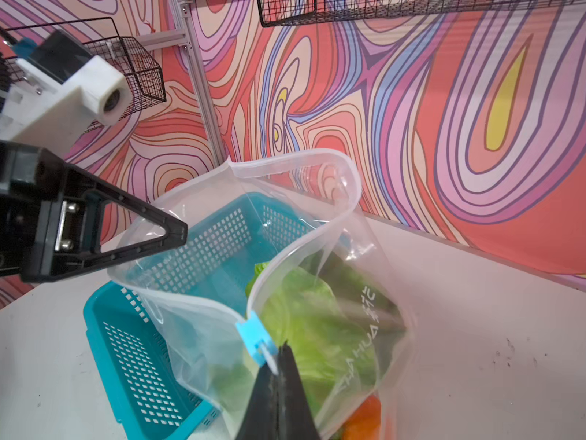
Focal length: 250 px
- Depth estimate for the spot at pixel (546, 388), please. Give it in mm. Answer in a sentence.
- Measured from the camera, the spot at pixel (546, 388) is 332 mm away.
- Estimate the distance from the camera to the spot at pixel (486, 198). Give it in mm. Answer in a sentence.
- The camera's distance to the spot at pixel (486, 198) comes out to 478 mm.
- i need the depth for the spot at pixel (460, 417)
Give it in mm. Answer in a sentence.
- The spot at pixel (460, 417) appears at a camera distance of 314 mm.
